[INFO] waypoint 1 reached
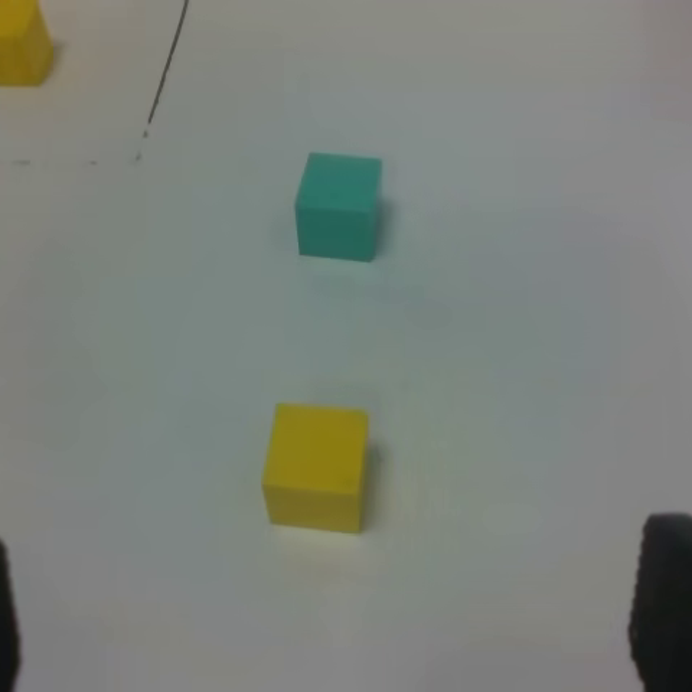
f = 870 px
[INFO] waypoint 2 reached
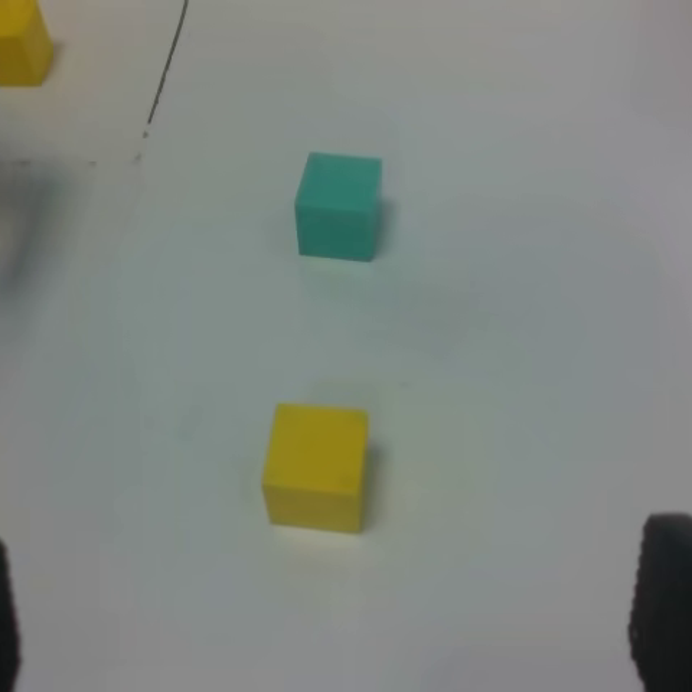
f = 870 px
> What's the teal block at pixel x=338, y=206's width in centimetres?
To grasp the teal block at pixel x=338, y=206, the gripper must open about 4.0 cm.
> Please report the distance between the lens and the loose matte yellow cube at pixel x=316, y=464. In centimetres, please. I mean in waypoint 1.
The range from the camera to the loose matte yellow cube at pixel x=316, y=464 is 32.0 cm.
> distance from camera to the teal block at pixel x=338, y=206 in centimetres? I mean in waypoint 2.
The depth of the teal block at pixel x=338, y=206 is 40.5 cm.
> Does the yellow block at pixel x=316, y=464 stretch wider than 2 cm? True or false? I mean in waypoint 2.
True
